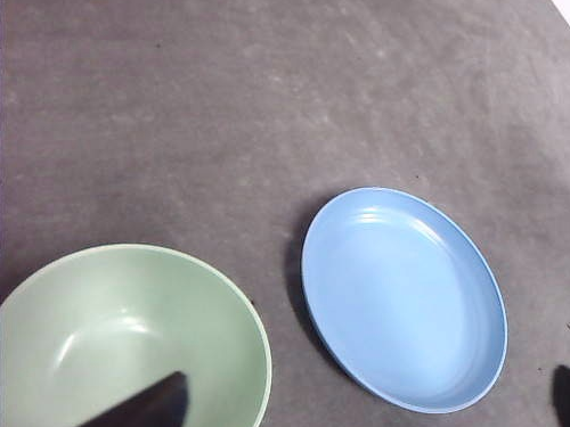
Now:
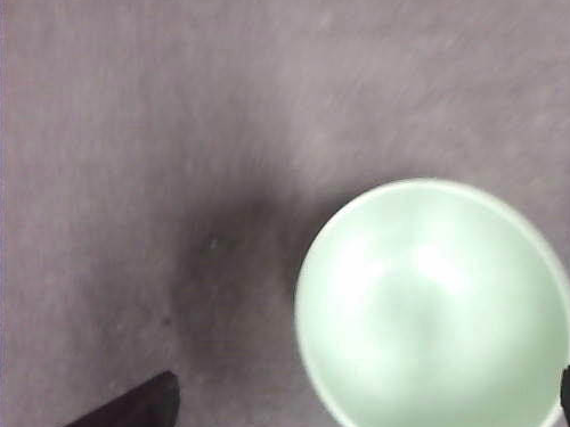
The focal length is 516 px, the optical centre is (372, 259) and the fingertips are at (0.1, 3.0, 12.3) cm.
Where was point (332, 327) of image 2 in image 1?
[32, 400]
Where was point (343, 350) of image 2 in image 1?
[48, 421]
